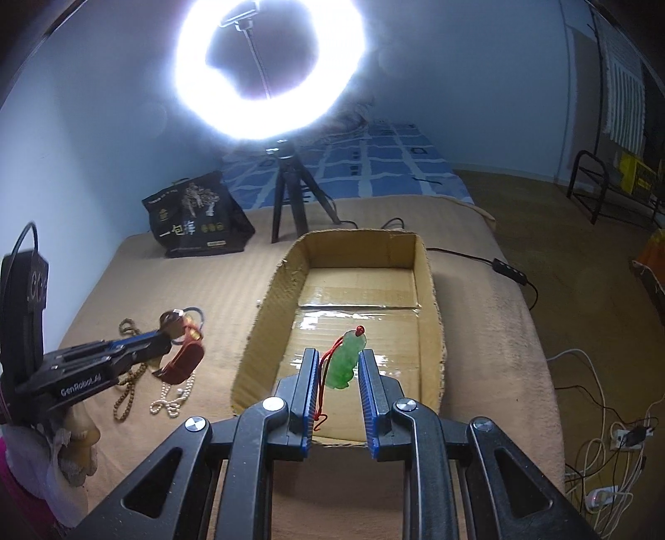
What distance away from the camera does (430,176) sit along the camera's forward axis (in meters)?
0.629

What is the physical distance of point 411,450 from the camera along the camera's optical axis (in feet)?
0.202

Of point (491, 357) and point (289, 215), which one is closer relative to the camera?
point (491, 357)

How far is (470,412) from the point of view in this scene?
0.213 m

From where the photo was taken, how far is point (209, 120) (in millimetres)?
288

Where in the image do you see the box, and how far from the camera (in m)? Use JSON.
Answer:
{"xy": [428, 315], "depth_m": 0.258}

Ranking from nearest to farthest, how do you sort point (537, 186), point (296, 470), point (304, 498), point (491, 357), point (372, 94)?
point (304, 498) < point (296, 470) < point (491, 357) < point (372, 94) < point (537, 186)

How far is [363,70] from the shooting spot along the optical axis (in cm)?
107.6

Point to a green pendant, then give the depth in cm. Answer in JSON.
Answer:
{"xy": [347, 365], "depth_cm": 13.2}

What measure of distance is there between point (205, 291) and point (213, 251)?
0.110 m

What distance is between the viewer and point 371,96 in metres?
0.826

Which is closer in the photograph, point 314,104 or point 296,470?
point 296,470

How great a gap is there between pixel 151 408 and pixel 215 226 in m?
0.342

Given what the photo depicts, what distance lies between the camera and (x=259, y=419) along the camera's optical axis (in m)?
0.071

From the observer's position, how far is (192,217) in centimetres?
44.8

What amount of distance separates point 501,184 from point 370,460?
169.1 cm

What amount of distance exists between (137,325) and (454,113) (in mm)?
1793

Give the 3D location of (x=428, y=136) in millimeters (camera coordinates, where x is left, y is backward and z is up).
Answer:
(-591, -1328, 961)

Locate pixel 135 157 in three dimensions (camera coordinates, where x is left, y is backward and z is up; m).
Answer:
(0.696, -0.599, 0.460)
